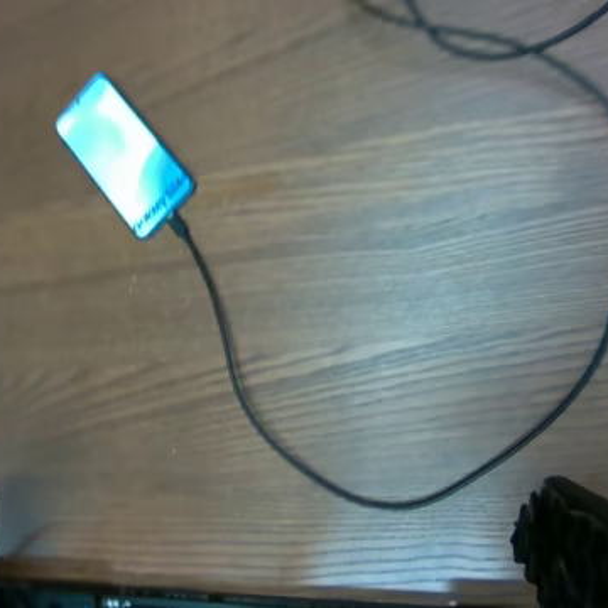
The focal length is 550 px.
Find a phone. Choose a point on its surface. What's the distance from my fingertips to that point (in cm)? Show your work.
Where the fingertips would meet: pixel (267, 503), depth ≈ 9.5 cm
Phone: pixel (144, 179), depth ≈ 50.6 cm
Forward = object depth - fingertip depth = 50.6 - 9.5 = 41.1 cm
Right of the fingertips ≈ -11.4 cm
Down from the fingertips ≈ -14.7 cm
Total distance = sqrt(forward^2 + right^2 + down^2) = sqrt(41.1^2 + (-11.4)^2 + (-14.7)^2) = 45.1 cm
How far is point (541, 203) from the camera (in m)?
0.400
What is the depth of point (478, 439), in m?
0.411
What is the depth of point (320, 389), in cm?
45.3
